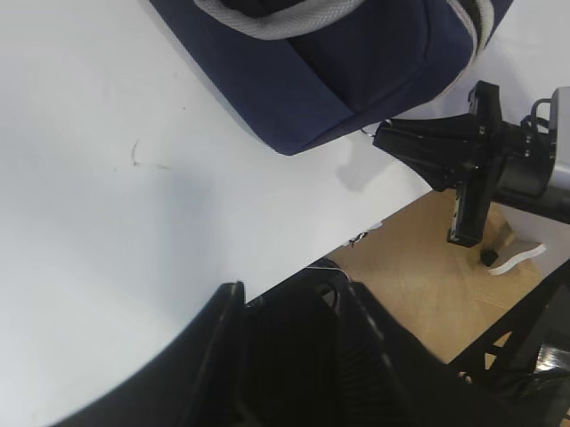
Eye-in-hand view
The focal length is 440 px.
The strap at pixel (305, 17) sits 222 millimeters from the camera.
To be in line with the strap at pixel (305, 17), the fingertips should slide 7 millimeters right.
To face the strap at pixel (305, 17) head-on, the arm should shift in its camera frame up.
